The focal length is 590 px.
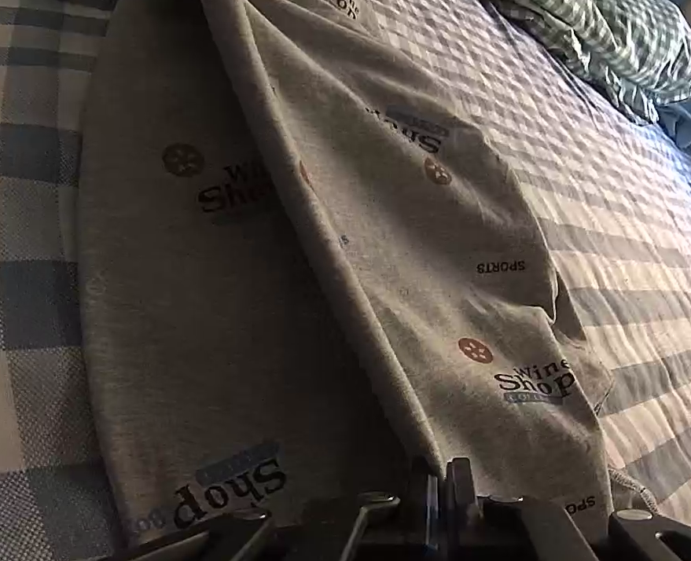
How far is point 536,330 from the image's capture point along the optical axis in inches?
9.95

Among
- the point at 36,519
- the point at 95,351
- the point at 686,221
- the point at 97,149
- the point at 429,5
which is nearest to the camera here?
the point at 36,519

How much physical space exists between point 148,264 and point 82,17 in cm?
14.2

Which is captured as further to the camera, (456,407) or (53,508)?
(456,407)

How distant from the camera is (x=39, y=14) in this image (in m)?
0.222

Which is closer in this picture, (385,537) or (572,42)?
(385,537)

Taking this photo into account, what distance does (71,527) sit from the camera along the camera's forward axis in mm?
128

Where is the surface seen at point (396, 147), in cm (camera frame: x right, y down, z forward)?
(2.3, -6.3, 27.1)

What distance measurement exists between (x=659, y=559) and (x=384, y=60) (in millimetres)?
283

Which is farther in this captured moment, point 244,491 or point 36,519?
point 244,491

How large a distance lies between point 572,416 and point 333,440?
106 mm

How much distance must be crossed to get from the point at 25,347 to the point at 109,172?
0.248 ft

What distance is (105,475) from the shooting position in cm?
14.3

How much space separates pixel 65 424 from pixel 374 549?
0.101m

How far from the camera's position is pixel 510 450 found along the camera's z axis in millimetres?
206

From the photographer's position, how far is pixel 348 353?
0.679 ft

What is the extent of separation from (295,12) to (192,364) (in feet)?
0.663

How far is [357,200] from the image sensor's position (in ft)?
0.832

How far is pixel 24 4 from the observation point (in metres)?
0.220

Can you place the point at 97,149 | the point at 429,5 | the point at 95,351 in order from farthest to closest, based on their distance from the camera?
the point at 429,5 → the point at 97,149 → the point at 95,351

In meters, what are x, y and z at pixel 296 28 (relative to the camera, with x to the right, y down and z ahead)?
(-0.029, -0.131, 0.287)

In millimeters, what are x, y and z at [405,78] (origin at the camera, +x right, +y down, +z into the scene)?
(29, -109, 303)

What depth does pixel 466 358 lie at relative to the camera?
22.5 cm
